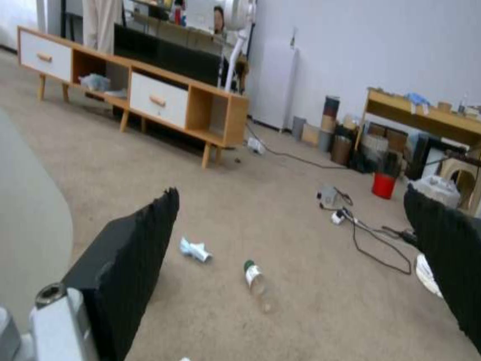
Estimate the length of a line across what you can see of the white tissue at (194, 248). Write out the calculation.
Physical size ~ 11.6 cm
Edges: (180, 243), (211, 256)
Apparent size = sqrt((211 - 180)**2 + (256 - 243)**2) = 34 px
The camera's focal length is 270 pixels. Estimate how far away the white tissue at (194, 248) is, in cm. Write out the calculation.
Distance from the camera = focal length * physical size / apparent size = 270 * 11.6 / 34 = 92.1 cm
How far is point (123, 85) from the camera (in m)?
2.12
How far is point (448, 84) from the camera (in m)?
4.03
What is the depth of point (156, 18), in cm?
325.6
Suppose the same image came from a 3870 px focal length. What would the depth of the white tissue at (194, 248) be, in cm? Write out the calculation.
Distance from the camera = focal length * physical size / apparent size = 3870 * 11.6 / 34 = 1320.4 cm
